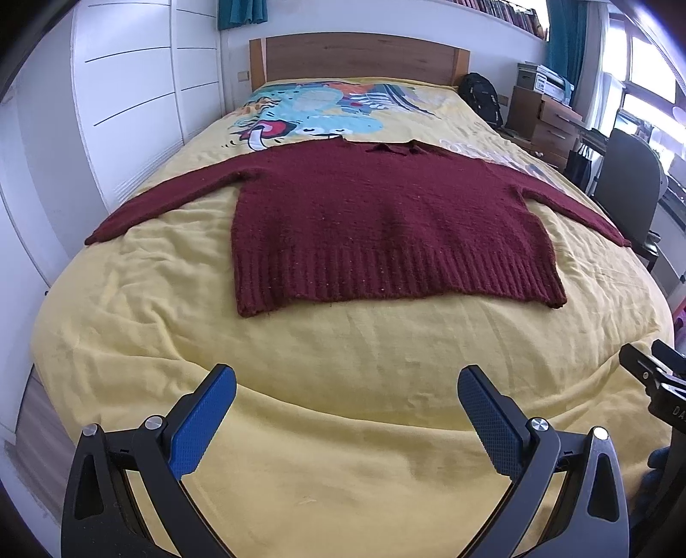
> Tell me how far into the scene pixel (410, 326) sits, measured from the camera.
A. 23.8 centimetres B. 13.3 centimetres C. 42.6 centimetres D. 76.1 centimetres
A.
> Estimate the camera's range to pixel (290, 354).
A. 22.1 centimetres B. 45.4 centimetres C. 31.7 centimetres D. 15.4 centimetres
A.
> What's the depth to pixel (286, 114)?
A. 8.8 centimetres B. 84.4 centimetres C. 18.6 centimetres D. 39.7 centimetres
B.
> Kindly provide the distance between pixel (410, 326) and pixel (568, 269).
A. 29.8 centimetres B. 45.0 centimetres
A.
> I'd like the distance from the camera to pixel (384, 459).
A. 17.0 centimetres B. 8.3 centimetres
A.
> Give me the range from the camera to pixel (248, 444).
A. 3.9 centimetres B. 16.9 centimetres C. 8.1 centimetres D. 35.4 centimetres
B.
> What's the 3D distance pixel (290, 354) to pixel (248, 444)?
A. 1.3 centimetres B. 8.7 centimetres C. 4.6 centimetres D. 2.5 centimetres
B.
